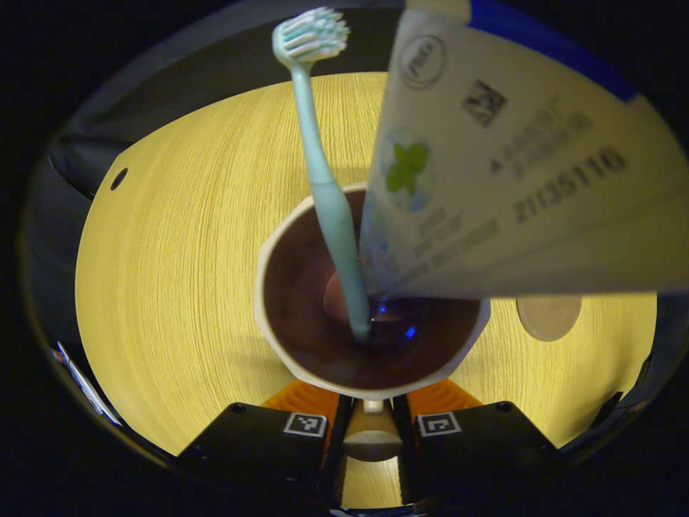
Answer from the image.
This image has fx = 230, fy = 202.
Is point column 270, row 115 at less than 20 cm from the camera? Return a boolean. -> false
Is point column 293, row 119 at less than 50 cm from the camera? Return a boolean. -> true
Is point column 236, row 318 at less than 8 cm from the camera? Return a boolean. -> false
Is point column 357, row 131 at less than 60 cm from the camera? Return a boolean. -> true
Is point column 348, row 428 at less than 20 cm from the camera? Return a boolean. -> true
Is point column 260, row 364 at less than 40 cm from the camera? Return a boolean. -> true
